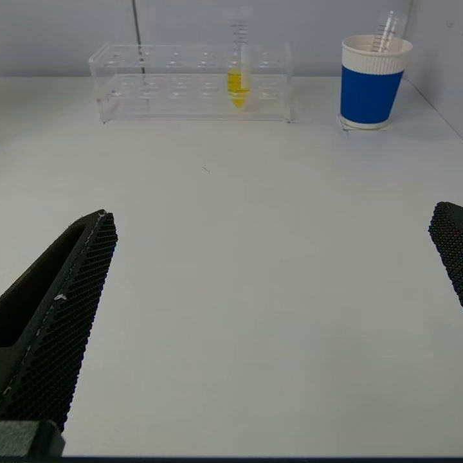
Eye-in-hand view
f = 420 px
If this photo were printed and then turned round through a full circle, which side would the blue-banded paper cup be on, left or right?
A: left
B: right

B

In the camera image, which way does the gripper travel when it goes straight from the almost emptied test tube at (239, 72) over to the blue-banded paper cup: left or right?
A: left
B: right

B

